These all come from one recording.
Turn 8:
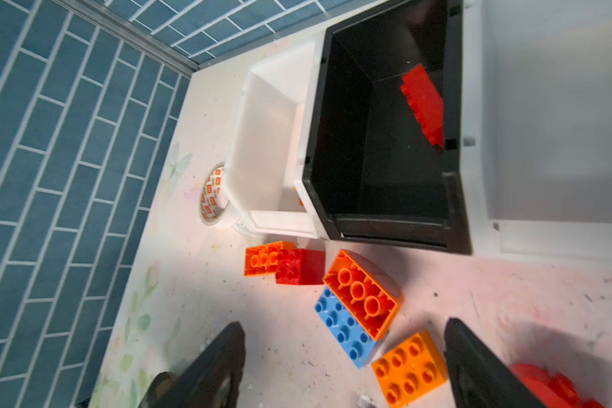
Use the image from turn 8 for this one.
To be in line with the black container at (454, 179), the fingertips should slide 67 millimetres right.
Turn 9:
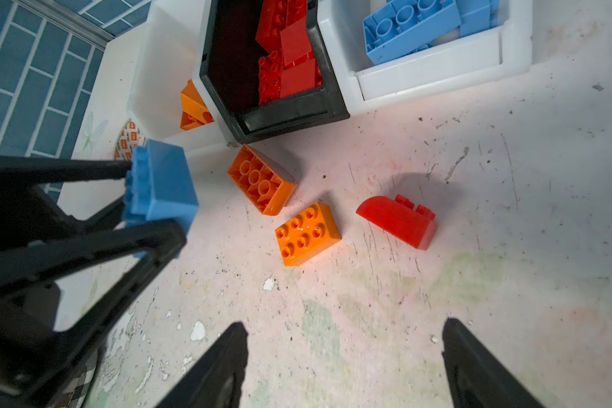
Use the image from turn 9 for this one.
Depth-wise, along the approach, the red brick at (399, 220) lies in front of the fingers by 82 millimetres.
